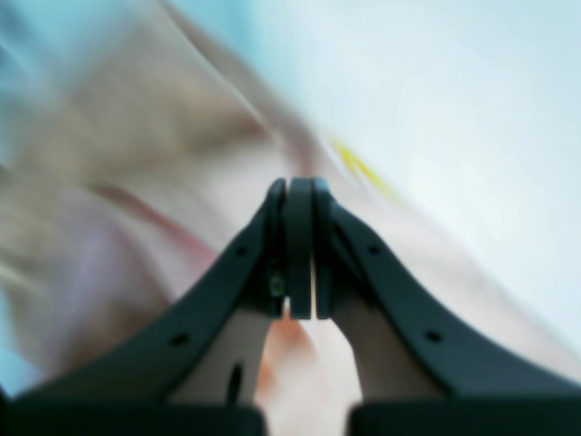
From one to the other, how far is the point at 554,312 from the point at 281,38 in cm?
24.0

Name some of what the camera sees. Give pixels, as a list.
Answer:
- T-shirt (120,157)

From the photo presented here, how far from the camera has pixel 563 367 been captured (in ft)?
0.635

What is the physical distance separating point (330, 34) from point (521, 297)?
0.663 feet

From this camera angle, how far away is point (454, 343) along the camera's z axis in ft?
0.181

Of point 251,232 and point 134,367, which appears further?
point 251,232

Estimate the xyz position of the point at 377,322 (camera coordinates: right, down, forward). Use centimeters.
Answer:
(1.8, 2.2, 6.8)

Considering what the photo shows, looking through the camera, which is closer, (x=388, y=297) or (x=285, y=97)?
(x=388, y=297)

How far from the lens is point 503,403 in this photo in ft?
0.120

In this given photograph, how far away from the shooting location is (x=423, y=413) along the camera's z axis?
3.7cm

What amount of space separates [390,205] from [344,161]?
4.0cm

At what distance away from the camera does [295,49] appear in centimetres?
20.8

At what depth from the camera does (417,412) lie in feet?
0.121

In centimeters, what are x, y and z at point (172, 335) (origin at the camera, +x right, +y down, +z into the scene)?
(-2.1, 2.1, 6.0)

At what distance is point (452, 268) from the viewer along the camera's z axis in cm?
20.2

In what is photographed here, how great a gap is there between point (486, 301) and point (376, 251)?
15.8 cm

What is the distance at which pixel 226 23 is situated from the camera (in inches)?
8.35
